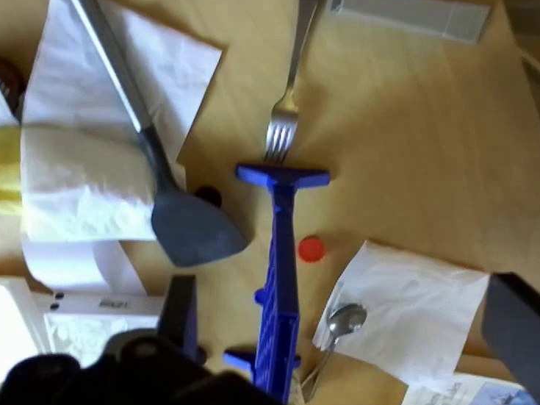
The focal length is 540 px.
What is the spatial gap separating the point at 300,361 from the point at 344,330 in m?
0.084

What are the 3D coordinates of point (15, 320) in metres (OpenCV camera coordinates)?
(-0.299, 0.139, 0.612)

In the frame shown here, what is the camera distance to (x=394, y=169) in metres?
0.581

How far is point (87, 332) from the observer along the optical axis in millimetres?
640

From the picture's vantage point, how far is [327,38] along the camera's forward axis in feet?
1.712

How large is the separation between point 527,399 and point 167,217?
50.1 cm

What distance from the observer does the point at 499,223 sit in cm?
60.8

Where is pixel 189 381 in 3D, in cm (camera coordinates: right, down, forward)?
(-1.5, 3.3, 9.8)

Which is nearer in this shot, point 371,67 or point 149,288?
point 371,67

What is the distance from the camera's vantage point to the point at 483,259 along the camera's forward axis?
63.0 cm

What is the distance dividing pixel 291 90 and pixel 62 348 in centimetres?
42.0

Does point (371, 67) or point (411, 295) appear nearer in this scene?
point (371, 67)

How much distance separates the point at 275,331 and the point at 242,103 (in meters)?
0.251

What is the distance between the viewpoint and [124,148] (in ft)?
1.809

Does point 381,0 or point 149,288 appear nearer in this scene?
point 381,0

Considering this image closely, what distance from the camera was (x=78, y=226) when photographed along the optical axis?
0.558 m

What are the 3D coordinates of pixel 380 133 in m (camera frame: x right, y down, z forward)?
(0.113, -0.071, 0.564)

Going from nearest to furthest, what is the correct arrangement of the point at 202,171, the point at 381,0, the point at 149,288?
the point at 381,0 → the point at 202,171 → the point at 149,288

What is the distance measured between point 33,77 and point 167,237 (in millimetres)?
210

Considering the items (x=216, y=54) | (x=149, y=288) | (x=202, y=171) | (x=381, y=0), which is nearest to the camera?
(x=381, y=0)

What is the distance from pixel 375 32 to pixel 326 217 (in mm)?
201

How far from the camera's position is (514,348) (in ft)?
0.477

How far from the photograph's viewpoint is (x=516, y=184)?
58.8cm
